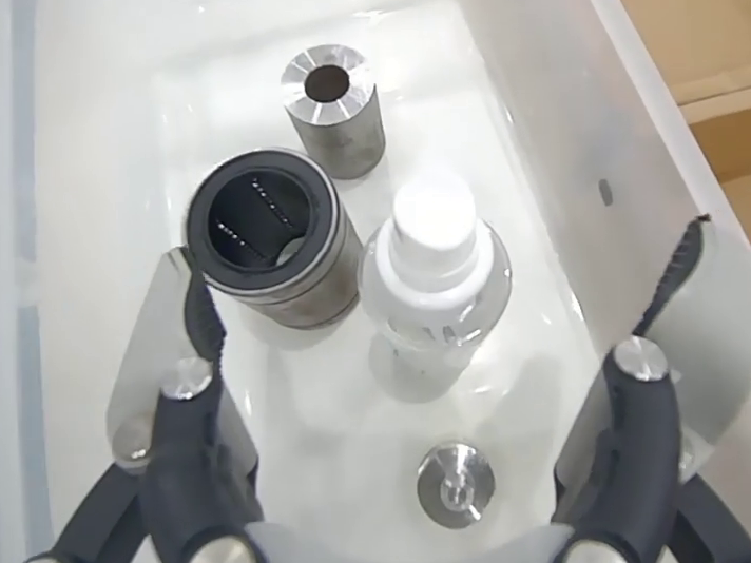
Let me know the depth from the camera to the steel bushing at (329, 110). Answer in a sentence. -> Seen from the camera, the steel bushing at (329, 110) lies at a depth of 19.3 cm.
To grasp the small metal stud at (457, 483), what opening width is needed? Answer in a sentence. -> To grasp the small metal stud at (457, 483), the gripper must open about 2.4 cm.
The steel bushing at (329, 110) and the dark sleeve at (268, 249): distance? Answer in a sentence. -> A string stretched from the steel bushing at (329, 110) to the dark sleeve at (268, 249) would measure 6.4 cm.
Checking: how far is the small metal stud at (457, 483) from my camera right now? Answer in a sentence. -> Seen from the camera, the small metal stud at (457, 483) lies at a depth of 15.4 cm.
